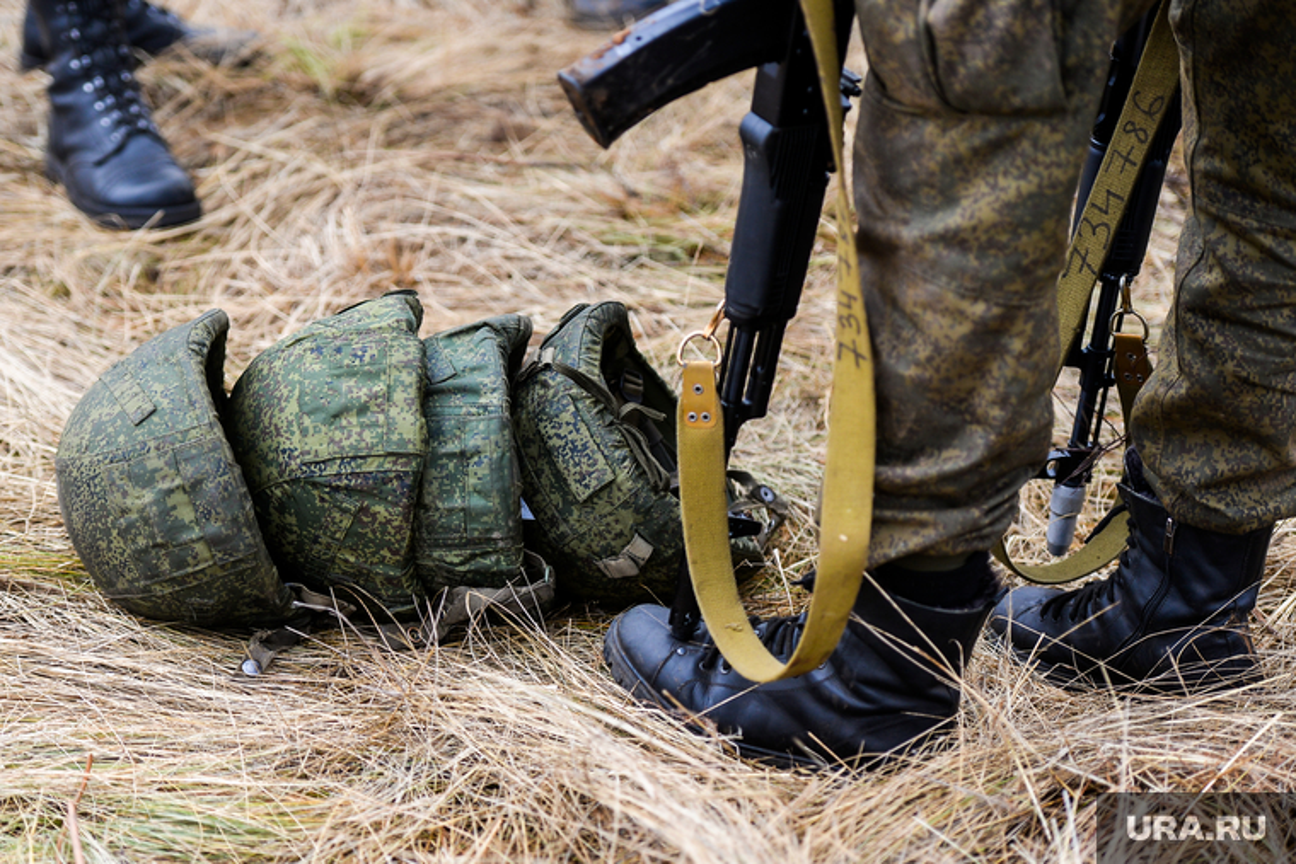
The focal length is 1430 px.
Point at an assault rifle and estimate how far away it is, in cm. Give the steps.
Position in the image: (1110, 290)
Endpoints: (1064, 551), (1151, 14)
Size in the image = √((1151 − 1064)² + (551 − 14)²) = 544 px
Real size ≈ 50.1 cm
Distance = focal length × real size / size in the image = 1430 × 50.1 / 544 = 131.7 cm
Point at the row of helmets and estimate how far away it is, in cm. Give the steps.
Position in the image: (379, 471)
Endpoints: (62, 481), (763, 491)
Size in the image = √((763 − 62)² + (491 − 481)²) = 701 px
Real size ≈ 60.7 cm
Distance = focal length × real size / size in the image = 1430 × 60.7 / 701 = 123.8 cm
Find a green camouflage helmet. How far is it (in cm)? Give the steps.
Position in the image: (341, 452)
Endpoints: (335, 316), (348, 599)
Size in the image = √((348 − 335)² + (599 − 316)²) = 283 px
Real size ≈ 24.3 cm
Distance = focal length × real size / size in the image = 1430 × 24.3 / 283 = 122.8 cm
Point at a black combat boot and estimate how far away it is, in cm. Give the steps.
Position in the image: (822, 701)
Endpoints: (624, 687), (962, 667)
Size in the image = √((962 − 624)² + (687 − 667)²) = 339 px
Real size ≈ 26.0 cm
Distance = focal length × real size / size in the image = 1430 × 26.0 / 339 = 109.7 cm
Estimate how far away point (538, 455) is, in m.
1.298
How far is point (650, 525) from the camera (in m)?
1.304
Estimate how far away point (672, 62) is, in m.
0.967
